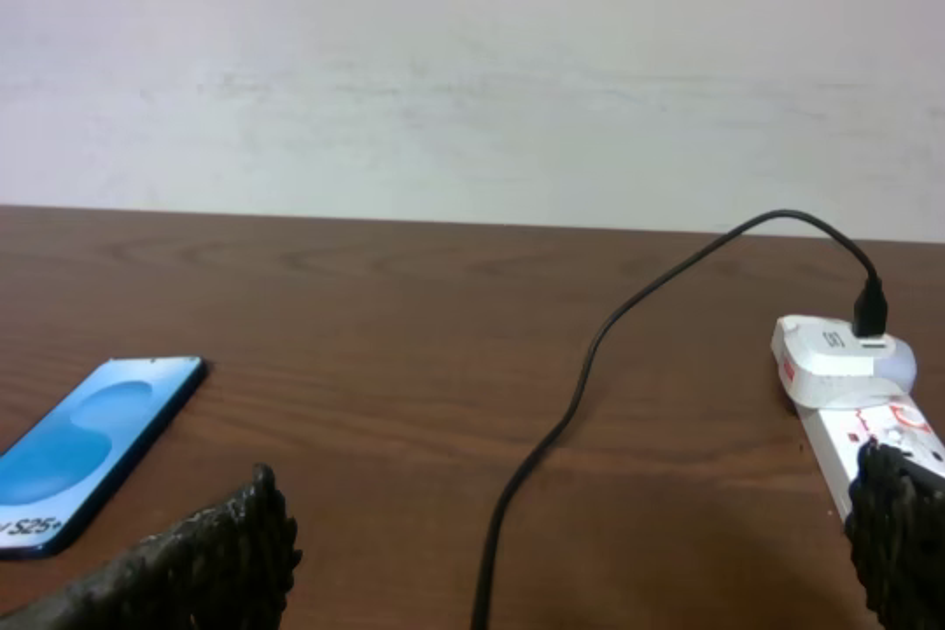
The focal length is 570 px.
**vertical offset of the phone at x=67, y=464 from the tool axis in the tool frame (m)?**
down 0.137

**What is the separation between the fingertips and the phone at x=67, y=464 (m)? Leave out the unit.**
0.353

